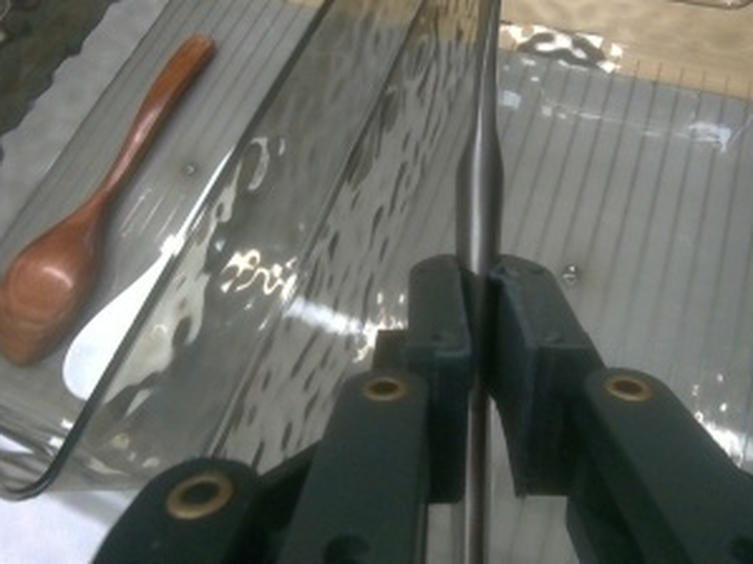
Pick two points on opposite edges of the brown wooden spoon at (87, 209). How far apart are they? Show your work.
Actual size ~ 16.4 cm
Edge pixels: (6, 355), (174, 54)
Size in the image = sqrt((174 - 6)**2 + (355 - 54)**2) = 345 px
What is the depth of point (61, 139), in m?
0.277
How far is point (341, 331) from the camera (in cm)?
22.9
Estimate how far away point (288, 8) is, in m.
0.299
